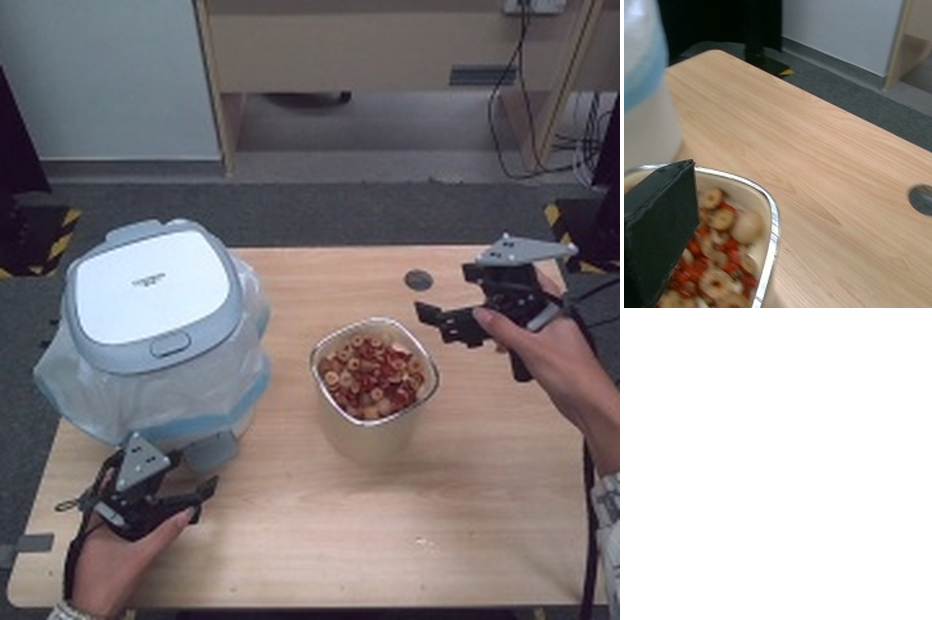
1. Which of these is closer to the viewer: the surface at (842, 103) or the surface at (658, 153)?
It looks like the surface at (658, 153) is nearer.
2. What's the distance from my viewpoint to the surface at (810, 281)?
281 mm or so.
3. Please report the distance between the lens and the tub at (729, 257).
About 190 mm from the camera.
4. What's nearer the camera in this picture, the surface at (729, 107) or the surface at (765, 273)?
The surface at (765, 273), I think.
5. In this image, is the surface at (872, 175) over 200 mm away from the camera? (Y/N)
Y
